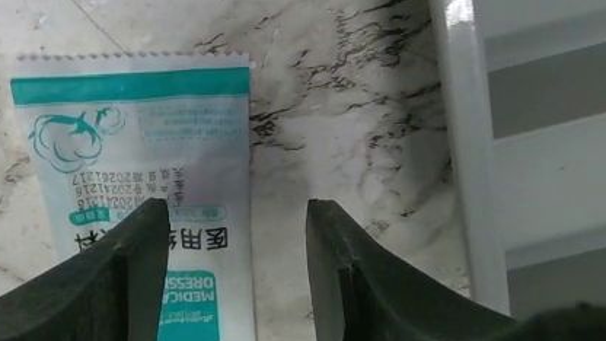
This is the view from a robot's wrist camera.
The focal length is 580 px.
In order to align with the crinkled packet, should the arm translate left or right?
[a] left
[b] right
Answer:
a
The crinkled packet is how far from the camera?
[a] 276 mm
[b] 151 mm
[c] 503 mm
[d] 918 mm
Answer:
b
